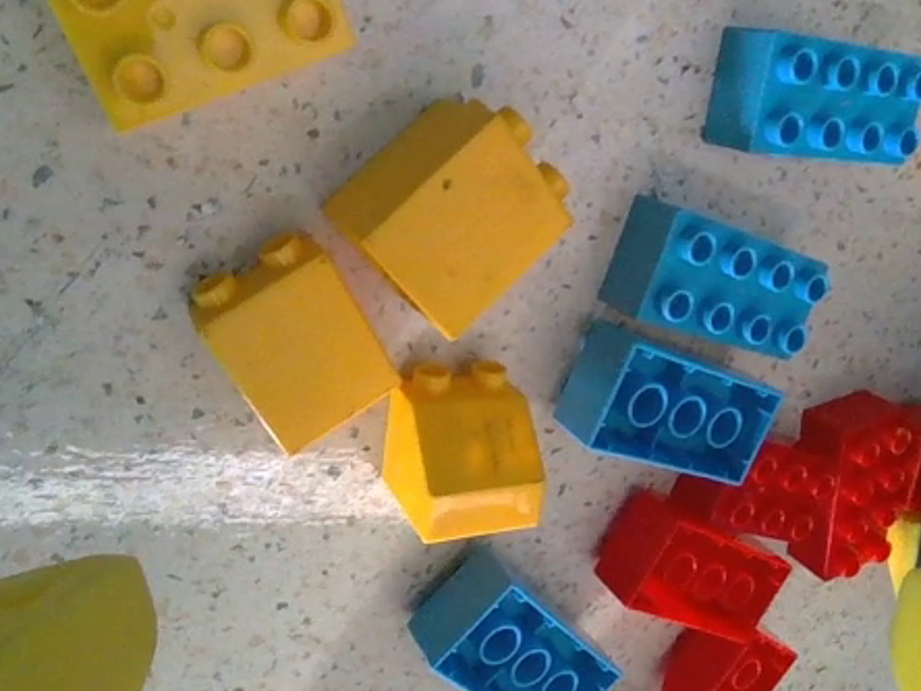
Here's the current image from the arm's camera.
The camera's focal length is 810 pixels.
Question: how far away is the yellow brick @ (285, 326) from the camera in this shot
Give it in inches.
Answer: 6.8

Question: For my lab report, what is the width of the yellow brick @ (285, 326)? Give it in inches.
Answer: 1.2

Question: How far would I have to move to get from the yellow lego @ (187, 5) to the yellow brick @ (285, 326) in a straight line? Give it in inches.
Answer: 2.6

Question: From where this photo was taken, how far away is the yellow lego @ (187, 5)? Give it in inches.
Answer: 5.6

